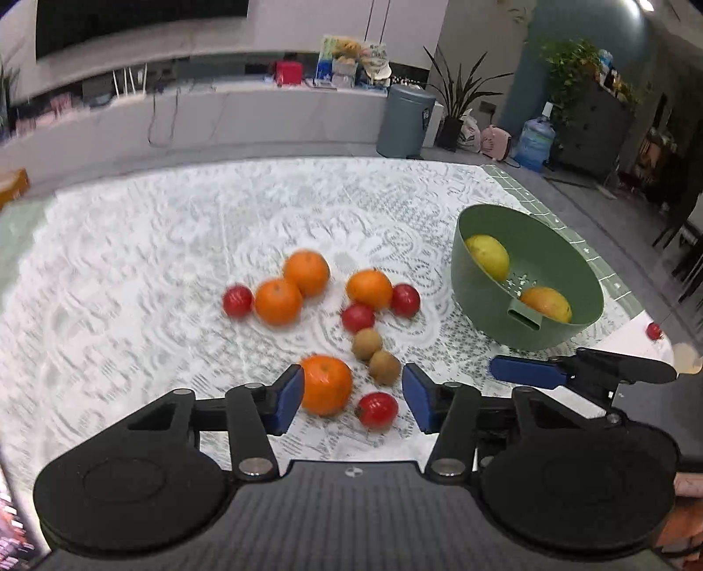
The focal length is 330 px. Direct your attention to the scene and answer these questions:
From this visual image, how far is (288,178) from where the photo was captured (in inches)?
19.75

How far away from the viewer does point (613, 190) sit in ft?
9.001

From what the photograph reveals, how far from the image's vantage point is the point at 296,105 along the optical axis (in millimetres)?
1490

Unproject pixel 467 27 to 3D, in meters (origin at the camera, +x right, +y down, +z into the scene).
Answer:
(0.766, -1.773, 1.552)

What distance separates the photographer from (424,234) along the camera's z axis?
1.479ft

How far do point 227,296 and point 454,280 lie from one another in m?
0.233

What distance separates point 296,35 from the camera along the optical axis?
1.388m

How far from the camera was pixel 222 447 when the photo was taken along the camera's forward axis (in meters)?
0.213

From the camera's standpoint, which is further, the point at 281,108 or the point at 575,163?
the point at 575,163

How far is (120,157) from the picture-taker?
1280 millimetres

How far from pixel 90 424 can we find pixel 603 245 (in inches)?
91.85

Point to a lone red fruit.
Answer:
(653,330)

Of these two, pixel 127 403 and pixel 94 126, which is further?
pixel 94 126

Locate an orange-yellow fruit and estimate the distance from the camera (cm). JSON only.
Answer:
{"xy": [547, 302], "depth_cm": 31.3}

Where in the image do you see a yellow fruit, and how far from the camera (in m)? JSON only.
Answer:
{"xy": [488, 256], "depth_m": 0.343}

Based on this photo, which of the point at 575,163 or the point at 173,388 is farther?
the point at 575,163

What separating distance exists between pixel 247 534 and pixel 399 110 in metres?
1.787

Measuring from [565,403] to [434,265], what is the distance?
0.233m

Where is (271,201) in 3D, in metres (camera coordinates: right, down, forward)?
(-0.116, -0.131, 0.447)

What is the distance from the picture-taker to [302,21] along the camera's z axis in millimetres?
1328
